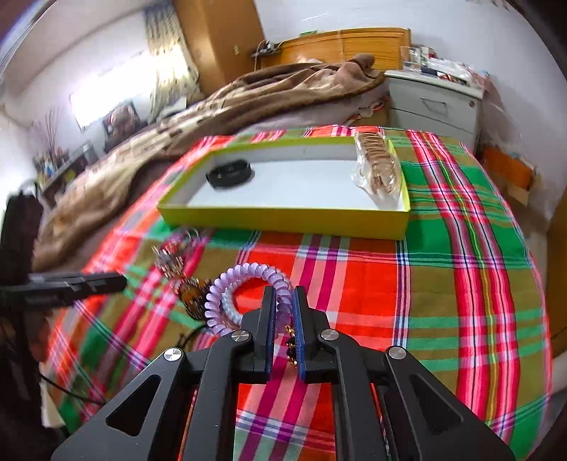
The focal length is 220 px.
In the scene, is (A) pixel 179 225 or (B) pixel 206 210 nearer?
(B) pixel 206 210

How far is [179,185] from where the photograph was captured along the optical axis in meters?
0.276

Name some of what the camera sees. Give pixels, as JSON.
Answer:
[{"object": "purple spiral hair tie", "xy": [227, 284]}]

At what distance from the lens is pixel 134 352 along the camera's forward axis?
0.143m

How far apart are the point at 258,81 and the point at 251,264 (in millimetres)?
1399

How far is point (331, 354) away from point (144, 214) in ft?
1.112

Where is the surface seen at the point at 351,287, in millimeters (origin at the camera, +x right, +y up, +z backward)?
(51, -36, -153)

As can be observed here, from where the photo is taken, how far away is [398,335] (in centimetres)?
12.0

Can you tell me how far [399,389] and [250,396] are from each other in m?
0.101

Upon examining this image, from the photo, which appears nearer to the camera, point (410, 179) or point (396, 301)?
point (396, 301)

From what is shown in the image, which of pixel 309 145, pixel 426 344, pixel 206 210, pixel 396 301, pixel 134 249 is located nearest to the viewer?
pixel 426 344

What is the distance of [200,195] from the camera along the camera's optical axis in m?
0.287

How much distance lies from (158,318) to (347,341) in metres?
0.169

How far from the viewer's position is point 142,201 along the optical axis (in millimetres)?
334

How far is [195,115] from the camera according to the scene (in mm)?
961

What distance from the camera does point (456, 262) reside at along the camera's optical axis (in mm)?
139

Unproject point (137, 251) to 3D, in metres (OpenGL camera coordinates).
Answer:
(-0.185, -0.017, -0.236)

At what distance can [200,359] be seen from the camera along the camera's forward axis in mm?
67
